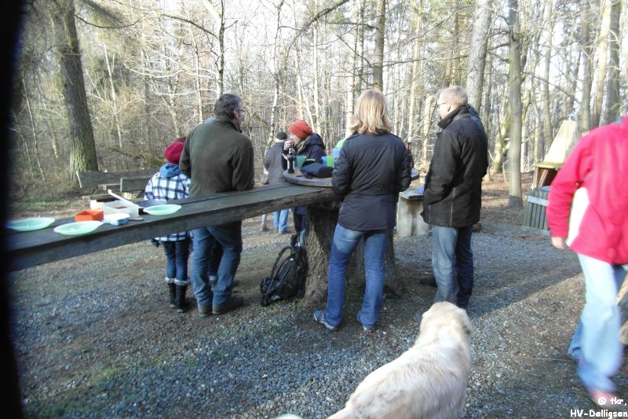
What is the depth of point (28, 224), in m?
2.260
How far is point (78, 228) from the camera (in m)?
2.117
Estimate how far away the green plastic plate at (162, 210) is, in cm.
259.2
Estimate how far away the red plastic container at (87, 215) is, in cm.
230.7
